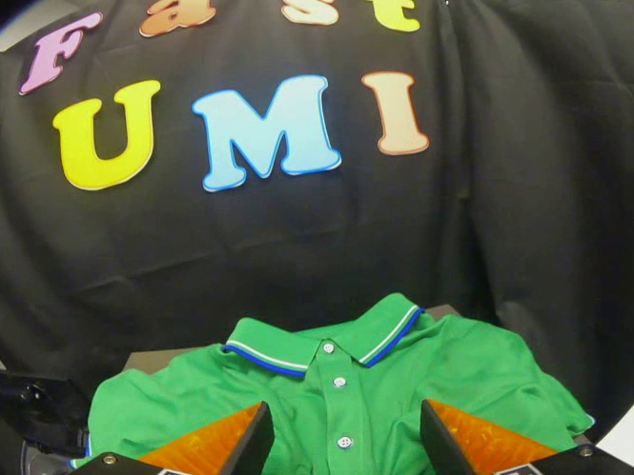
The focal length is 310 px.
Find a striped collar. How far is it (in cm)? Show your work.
Pixel: (276, 348)
Endpoints: (235, 353), (412, 324)
Span in pixels = √((412 − 235)² + (353 − 324)²) = 179 px
True span ≈ 14.4 cm
Depth = focal length × true span / span in pixels = 310 × 14.4 / 179 = 24.9 cm
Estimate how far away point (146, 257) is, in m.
0.664
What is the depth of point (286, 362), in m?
0.228
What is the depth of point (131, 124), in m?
0.547
